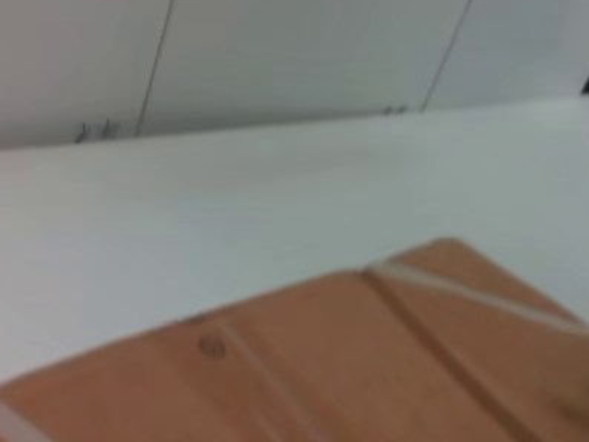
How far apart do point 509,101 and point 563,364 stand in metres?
0.683

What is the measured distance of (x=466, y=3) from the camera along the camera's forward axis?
3.571ft

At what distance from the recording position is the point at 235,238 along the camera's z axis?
29.12 inches

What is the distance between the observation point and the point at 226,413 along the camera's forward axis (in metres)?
0.525

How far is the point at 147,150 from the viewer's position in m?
0.830

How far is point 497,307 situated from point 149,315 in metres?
0.282

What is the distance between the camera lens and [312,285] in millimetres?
670

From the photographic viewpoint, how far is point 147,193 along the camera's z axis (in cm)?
76.0

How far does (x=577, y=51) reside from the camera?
4.444ft

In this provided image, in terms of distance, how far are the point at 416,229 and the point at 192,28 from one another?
11.00 inches

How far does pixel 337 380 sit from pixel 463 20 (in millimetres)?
648

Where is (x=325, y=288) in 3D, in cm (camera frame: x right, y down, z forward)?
(2.3, 5.0, 67.5)

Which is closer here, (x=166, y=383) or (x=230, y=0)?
(x=166, y=383)

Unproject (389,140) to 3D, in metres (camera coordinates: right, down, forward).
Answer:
(0.108, -0.092, 1.031)

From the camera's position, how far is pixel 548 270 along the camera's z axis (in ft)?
2.802

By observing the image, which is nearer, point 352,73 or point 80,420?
point 80,420

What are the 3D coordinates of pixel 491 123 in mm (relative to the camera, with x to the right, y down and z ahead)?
(256, -127, 1185)

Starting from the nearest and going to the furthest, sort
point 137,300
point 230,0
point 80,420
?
point 80,420, point 137,300, point 230,0

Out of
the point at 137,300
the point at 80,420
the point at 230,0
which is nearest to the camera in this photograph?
the point at 80,420

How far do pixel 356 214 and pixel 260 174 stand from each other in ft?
0.326

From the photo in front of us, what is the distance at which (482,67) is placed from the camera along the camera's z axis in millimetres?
1197

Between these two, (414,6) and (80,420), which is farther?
(414,6)

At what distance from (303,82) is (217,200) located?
241 millimetres
